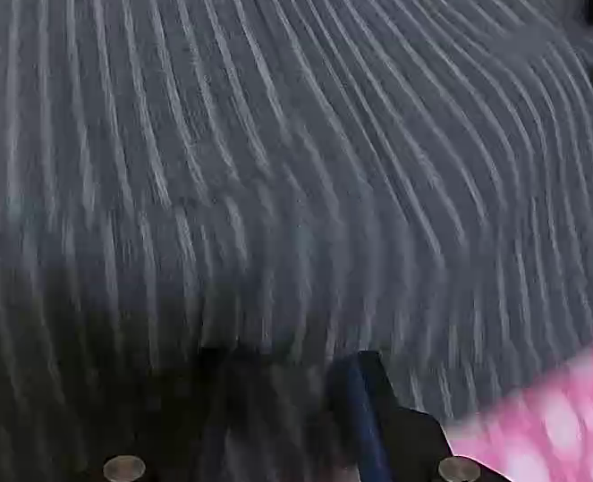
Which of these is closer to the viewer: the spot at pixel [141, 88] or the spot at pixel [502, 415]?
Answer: the spot at pixel [141, 88]
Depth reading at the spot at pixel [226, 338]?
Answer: 11.1 cm
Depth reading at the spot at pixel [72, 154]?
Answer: 10.6 cm
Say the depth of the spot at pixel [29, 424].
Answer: 9.3 cm
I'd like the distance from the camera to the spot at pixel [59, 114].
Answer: 10.9 cm
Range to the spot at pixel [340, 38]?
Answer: 13.8 cm
